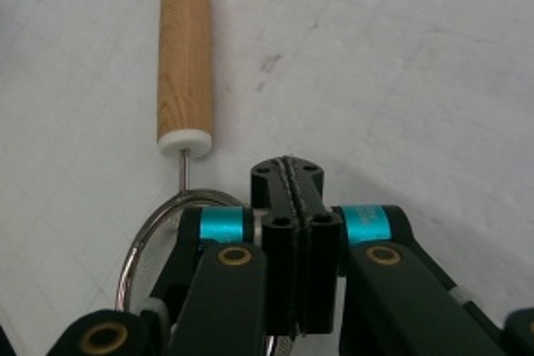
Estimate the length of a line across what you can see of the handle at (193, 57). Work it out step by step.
Actual size ≈ 2.1 cm
Endpoints: (159, 57), (212, 58)
Apparent size = sqrt((212 - 159)^2 + (58 - 57)^2) = 53 px
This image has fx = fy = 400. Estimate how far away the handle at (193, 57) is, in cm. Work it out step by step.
Distance from the camera = focal length * actual size / apparent size = 400 * 2.1 / 53 = 15.8 cm
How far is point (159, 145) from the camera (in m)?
0.15
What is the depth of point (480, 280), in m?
0.10
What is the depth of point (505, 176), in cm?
10.3
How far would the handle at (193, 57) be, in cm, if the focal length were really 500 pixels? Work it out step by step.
Distance from the camera = focal length * actual size / apparent size = 500 * 2.1 / 53 = 19.8 cm
